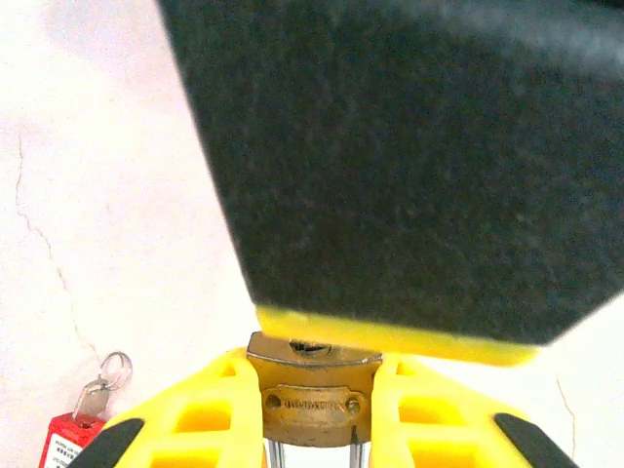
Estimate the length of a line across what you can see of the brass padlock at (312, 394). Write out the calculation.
Real span ≈ 2.2 cm
Opposite edges: (259, 385), (370, 404)
Apparent span = √((370 − 259)² + (404 − 385)²) = 113 px
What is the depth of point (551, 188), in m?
0.034
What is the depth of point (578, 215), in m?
0.035
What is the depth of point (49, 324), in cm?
27.0
